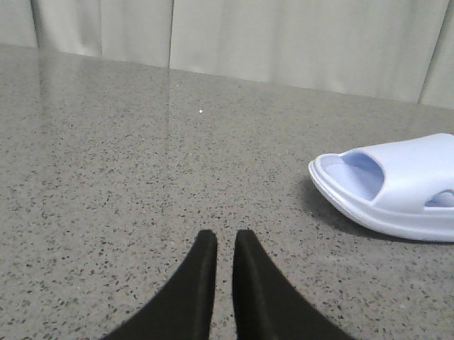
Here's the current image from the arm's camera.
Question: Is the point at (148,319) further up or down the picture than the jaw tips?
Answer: In the picture, the point at (148,319) appears further down.

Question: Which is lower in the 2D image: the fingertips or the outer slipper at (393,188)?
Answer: In the 2D image, the fingertips appear lower than the outer slipper at (393,188).

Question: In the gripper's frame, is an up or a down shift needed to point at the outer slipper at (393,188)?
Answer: Move down.

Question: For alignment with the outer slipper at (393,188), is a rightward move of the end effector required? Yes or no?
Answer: yes

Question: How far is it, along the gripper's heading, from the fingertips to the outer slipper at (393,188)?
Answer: 12.7 centimetres ahead.

